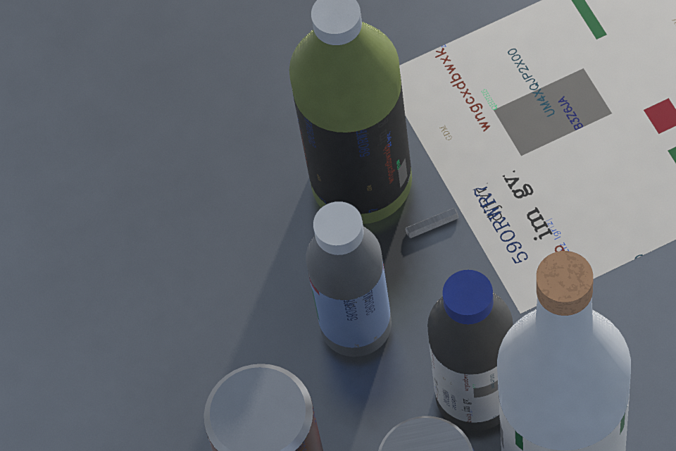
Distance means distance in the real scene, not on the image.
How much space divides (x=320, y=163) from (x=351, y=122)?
69 mm

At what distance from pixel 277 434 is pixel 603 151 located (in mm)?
348

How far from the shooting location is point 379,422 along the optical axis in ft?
5.016

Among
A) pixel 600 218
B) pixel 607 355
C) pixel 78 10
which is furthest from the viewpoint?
pixel 78 10

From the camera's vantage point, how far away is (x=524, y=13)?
166.2 centimetres

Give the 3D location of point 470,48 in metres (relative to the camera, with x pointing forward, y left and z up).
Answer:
(1.653, -0.093, 0.125)

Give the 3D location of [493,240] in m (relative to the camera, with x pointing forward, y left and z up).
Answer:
(1.582, -0.105, -0.010)

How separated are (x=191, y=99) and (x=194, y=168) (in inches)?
2.17

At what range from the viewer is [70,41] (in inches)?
66.26

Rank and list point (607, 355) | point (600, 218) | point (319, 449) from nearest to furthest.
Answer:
point (607, 355), point (319, 449), point (600, 218)

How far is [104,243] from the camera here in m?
1.606

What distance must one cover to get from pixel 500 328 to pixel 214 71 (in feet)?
1.146

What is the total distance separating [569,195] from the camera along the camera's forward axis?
1593 mm

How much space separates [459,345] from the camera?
4.651 feet

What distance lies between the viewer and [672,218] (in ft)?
5.179

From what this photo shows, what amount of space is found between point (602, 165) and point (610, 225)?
4.6cm

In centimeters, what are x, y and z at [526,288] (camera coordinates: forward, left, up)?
(156.4, -12.6, -4.2)

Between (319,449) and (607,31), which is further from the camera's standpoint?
(607,31)

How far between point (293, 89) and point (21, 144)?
0.854ft

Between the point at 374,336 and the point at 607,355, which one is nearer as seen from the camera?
the point at 607,355

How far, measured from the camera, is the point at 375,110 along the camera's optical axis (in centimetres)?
147.2

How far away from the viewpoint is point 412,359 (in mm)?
1548

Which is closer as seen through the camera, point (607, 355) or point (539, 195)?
point (607, 355)
